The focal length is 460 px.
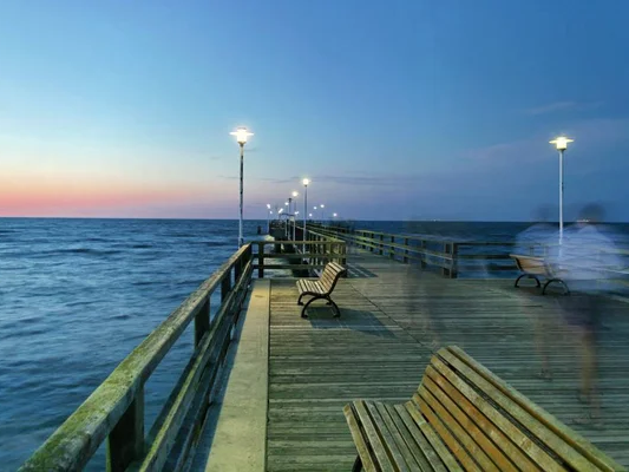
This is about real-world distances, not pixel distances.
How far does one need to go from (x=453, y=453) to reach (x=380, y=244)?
16.8 m

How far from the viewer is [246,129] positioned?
11.2 m

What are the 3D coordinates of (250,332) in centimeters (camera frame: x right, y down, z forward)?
(-83, 125, 595)

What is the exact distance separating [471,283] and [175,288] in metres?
15.4

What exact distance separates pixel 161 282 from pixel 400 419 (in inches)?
940

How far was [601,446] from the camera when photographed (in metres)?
3.11

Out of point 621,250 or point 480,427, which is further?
point 621,250

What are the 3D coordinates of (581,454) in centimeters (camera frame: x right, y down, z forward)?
(76, 62, 132)

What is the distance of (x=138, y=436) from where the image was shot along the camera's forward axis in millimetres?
1816

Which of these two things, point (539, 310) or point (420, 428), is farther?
point (539, 310)

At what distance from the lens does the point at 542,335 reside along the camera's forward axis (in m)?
6.09

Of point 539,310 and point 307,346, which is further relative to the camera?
point 539,310

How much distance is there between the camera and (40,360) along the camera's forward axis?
392 inches

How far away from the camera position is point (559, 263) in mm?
9896

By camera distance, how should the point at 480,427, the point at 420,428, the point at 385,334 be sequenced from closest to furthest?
1. the point at 480,427
2. the point at 420,428
3. the point at 385,334

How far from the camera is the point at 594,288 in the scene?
10474mm

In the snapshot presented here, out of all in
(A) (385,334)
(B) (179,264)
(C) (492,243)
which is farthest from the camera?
(B) (179,264)

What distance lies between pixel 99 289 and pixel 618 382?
22.5 m

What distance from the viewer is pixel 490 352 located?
5.31 metres

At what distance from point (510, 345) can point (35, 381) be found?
8266 mm

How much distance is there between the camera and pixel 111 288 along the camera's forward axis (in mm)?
22638

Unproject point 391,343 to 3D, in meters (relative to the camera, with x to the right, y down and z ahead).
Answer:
(0.93, 1.31, 5.58)

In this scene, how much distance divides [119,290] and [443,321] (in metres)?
18.7
